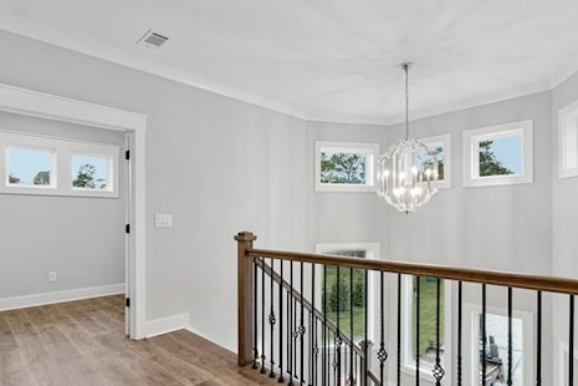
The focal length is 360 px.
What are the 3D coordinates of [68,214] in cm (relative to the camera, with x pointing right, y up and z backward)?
(-309, -31, -494)

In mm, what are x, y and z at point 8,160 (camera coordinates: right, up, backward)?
(-3560, 408, -4495)

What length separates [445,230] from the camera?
5232 mm

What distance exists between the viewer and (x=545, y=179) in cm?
440

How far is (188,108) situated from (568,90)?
4.03m

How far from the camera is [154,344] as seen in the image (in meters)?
3.16

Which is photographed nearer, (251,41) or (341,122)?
(251,41)

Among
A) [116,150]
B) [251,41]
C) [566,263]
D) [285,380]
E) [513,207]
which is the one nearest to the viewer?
[285,380]

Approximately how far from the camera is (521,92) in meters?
4.60

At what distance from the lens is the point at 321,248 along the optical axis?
18.0 ft

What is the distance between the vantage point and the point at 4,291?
4309mm

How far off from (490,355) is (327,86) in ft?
13.9

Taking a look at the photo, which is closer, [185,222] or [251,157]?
[185,222]

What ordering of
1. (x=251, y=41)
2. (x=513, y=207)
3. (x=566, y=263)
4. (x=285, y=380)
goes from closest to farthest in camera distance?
1. (x=285, y=380)
2. (x=251, y=41)
3. (x=566, y=263)
4. (x=513, y=207)

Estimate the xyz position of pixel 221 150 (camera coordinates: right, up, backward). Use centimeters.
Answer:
(-79, 49, -421)

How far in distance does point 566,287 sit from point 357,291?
463 centimetres

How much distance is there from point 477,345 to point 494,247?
1.34 m

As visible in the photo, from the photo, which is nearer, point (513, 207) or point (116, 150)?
point (513, 207)

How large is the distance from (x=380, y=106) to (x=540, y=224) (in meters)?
2.47

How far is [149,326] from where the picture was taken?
3.36m

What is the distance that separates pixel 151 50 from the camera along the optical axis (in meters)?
3.33

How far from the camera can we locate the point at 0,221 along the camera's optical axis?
4364 millimetres

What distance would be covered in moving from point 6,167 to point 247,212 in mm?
3096
